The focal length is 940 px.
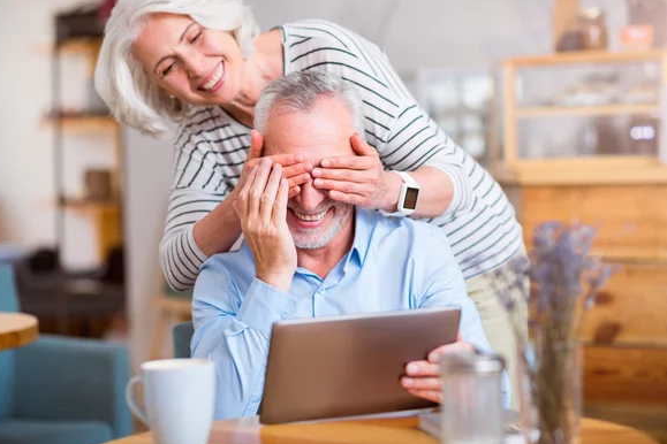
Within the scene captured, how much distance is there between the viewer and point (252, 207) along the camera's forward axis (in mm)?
1449

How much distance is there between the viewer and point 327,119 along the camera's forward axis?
1.56m

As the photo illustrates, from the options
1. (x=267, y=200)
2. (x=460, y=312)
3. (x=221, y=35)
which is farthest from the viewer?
(x=221, y=35)

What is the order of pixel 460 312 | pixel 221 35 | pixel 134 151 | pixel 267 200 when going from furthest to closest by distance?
pixel 134 151 → pixel 221 35 → pixel 267 200 → pixel 460 312

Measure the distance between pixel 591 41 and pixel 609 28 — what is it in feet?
1.26

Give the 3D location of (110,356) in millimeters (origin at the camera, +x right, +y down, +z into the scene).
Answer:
(-612, 368, 2577)

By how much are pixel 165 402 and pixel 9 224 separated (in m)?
6.18

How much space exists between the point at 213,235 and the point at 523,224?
6.48 ft

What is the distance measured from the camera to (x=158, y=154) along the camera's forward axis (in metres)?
4.32

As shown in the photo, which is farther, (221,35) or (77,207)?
(77,207)

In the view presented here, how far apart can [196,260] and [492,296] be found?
25.5 inches

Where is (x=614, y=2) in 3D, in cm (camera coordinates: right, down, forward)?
(114, -89, 382)

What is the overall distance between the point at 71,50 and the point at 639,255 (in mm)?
4268

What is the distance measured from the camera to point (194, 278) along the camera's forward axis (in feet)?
5.99

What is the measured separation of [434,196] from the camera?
5.46 feet

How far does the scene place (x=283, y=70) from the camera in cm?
184

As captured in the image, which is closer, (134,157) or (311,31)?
(311,31)

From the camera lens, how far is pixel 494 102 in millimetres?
3651

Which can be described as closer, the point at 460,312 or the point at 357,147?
the point at 460,312

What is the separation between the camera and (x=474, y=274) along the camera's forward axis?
75.1 inches

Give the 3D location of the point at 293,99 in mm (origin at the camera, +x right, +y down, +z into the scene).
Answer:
(-68, -206, 1576)

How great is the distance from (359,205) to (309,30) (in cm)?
47

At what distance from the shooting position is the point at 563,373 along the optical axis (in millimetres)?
983
